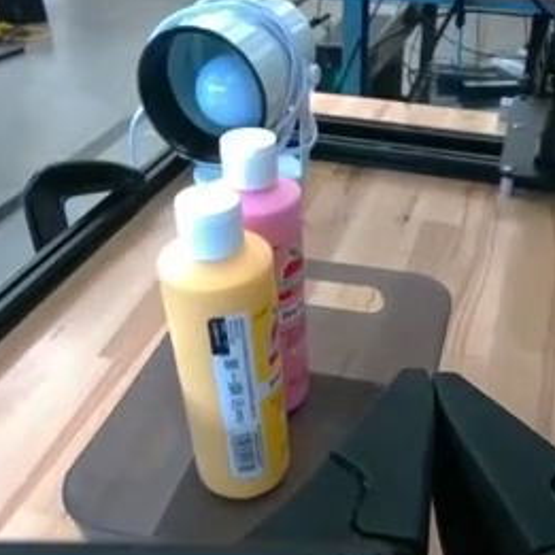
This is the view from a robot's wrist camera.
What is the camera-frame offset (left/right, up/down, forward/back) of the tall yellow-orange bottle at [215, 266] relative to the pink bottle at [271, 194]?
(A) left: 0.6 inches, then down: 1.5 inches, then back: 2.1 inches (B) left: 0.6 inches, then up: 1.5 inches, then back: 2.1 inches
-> A
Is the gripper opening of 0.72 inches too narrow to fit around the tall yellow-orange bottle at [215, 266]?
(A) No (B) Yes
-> B
